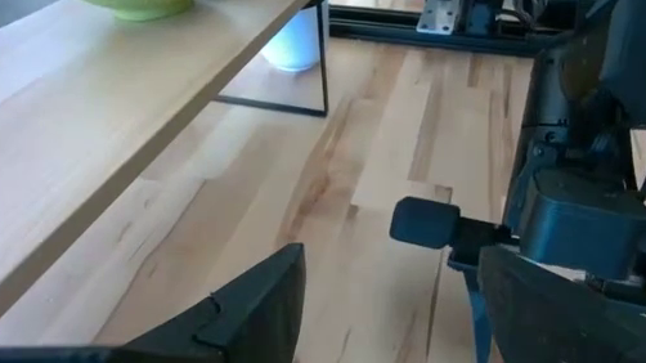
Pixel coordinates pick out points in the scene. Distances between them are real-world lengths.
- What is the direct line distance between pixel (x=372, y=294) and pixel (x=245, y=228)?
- 12.6 cm
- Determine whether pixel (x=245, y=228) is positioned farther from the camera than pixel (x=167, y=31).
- yes
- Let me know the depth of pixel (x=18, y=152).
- 21.8 cm
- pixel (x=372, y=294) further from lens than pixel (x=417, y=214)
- yes
